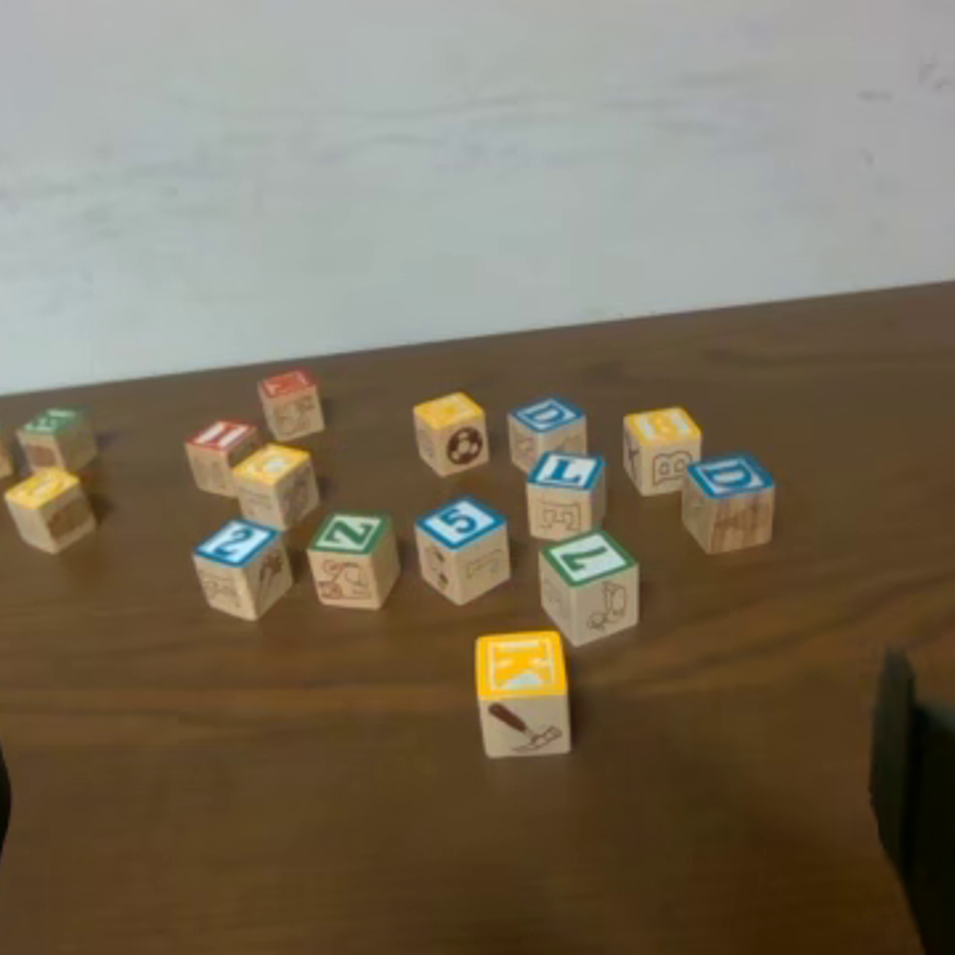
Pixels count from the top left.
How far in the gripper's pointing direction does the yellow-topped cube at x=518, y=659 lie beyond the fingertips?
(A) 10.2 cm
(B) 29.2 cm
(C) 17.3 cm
C
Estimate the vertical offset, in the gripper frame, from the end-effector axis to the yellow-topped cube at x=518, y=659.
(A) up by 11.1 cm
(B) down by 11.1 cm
B
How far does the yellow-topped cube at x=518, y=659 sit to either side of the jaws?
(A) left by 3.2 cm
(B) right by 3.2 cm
B
